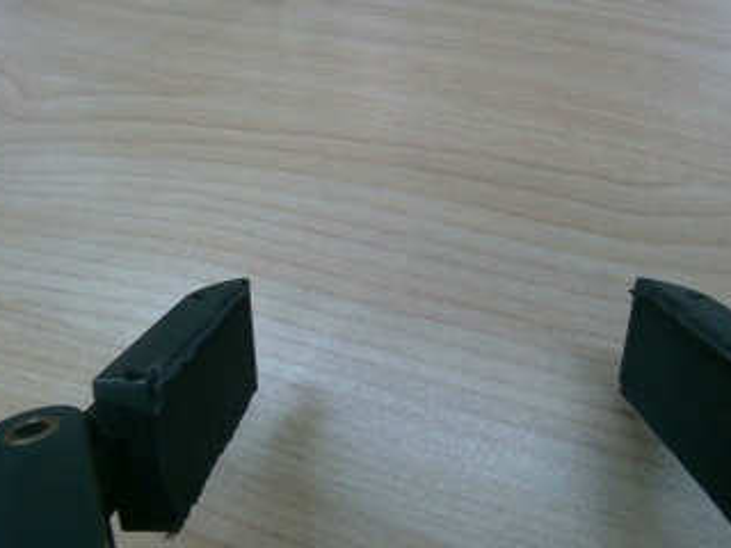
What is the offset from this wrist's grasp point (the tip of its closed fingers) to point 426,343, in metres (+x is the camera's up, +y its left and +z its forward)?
(-0.010, 0.001, 0.007)

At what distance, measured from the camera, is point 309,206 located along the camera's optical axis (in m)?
0.145

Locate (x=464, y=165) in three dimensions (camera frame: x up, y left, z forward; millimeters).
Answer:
(32, -30, 145)

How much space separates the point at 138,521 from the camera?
6.8 cm

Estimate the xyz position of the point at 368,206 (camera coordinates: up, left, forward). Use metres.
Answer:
(0.019, -0.001, 0.142)

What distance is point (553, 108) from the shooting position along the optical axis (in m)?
0.151

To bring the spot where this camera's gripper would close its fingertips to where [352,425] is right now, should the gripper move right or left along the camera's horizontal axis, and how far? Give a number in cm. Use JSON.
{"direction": "left", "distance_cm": 1.9}

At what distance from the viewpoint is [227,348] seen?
0.271 feet

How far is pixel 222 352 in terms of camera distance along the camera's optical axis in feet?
0.265

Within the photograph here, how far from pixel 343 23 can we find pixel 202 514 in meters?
0.170

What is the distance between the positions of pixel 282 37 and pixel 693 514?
0.633ft

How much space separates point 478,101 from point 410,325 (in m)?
0.081

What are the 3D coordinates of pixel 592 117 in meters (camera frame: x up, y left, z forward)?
(0.048, -0.070, 0.147)

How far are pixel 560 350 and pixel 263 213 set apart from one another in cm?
8.9

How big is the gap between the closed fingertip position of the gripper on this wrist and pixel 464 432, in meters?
0.029

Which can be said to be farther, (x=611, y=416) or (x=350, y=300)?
(x=350, y=300)

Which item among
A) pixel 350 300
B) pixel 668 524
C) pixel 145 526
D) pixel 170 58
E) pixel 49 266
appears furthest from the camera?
pixel 170 58

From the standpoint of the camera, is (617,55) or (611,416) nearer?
(611,416)

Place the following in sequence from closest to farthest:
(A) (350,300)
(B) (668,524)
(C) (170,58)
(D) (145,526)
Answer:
1. (D) (145,526)
2. (B) (668,524)
3. (A) (350,300)
4. (C) (170,58)

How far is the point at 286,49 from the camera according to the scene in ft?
0.608

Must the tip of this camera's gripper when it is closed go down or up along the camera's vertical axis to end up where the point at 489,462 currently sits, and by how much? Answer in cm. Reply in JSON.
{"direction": "down", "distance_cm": 3.3}

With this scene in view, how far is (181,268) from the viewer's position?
0.462 ft

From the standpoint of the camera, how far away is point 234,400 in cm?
8.5

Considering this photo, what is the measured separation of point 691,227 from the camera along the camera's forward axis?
124 mm

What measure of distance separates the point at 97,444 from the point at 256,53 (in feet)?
0.524

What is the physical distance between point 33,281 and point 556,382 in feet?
0.470

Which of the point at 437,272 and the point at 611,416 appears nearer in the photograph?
the point at 611,416
